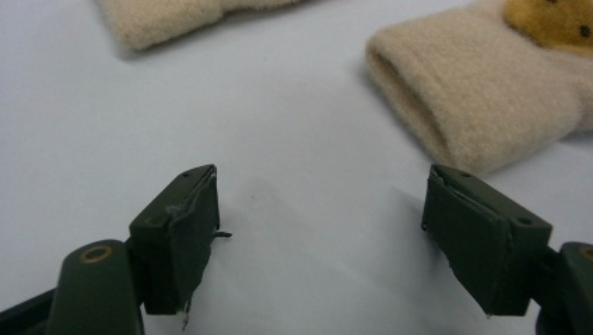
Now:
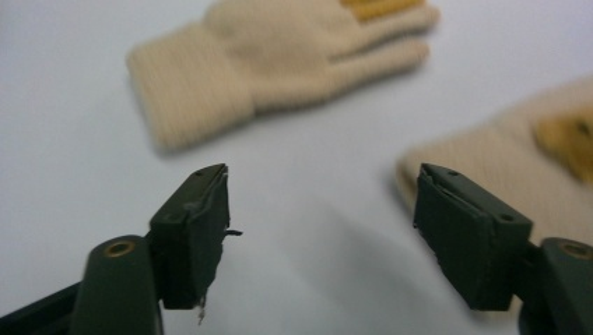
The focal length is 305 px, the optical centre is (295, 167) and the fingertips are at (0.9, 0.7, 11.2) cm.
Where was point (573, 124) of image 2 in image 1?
out of view
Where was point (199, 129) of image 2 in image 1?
[163, 25]
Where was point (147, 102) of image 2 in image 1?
[107, 2]
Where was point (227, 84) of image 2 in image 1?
out of view
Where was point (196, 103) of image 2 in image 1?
[159, 0]
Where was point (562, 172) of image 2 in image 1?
[529, 39]
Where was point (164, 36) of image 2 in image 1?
out of view
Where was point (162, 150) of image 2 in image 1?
[126, 51]
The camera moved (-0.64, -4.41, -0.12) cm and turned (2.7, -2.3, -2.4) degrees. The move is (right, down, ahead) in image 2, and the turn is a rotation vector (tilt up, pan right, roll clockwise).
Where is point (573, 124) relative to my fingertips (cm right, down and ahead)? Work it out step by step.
In image 1: out of view, so can't triangulate
Depth ≈ 12.8 cm
Right of the camera = (x - centre x) * depth / focal length = (573 - 295) * 12.8 / 305 = 11.7 cm
Down from the camera = (y - centre y) * depth / focal length = (124 - 167) * 12.8 / 305 = -1.8 cm
Offset = (right, down, depth) - fingertips = (11.7, -1.8, 12.8) - (0.9, 0.7, 11.2) = (10.8, -2.5, 1.6) cm
Is that point where the fingertips would close? no
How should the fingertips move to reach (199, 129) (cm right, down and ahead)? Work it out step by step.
In image 1: (163, 25)
Lens distortion: small
With the camera's turn undone = (163, 25) rotated by (-2.7, 2.3, 2.4) degrees = (185, 39)
Shift in y = 39 - 129 = -90 px
Pixels from centre = 39 - 167 = -128 px
Depth = (focal length * move down - pixels from centre * move ahead) / shift = (305 * (-4.41) - (-128) * (-0.12)) / (-90) = (-1345.05 - 15.36) / (-90) = -1360.41 / (-90) = 15.1 cm
Right of the camera = (x - centre x) * depth / focal length = (199 - 295) * 15.1 / 305 = -4.8 cm
Down from the camera = (y - centre y) * depth / focal length = (129 - 167) * 15.1 / 305 = -1.9 cm
Offset = (right, down, depth) - fingertips = (-4.8, -1.9, 15.1) - (0.9, 0.7, 11.2) = (-5.7, -2.6, 3.9) cm
Is that point where the fingertips would close? no
